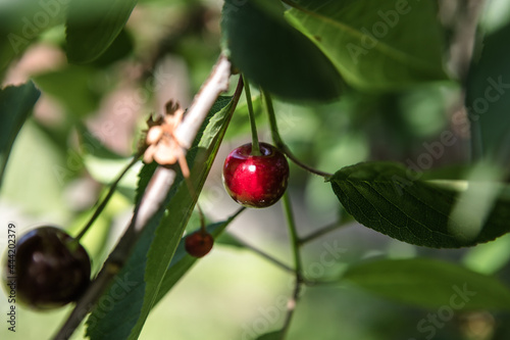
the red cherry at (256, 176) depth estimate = 24 cm
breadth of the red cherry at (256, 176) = 2 cm
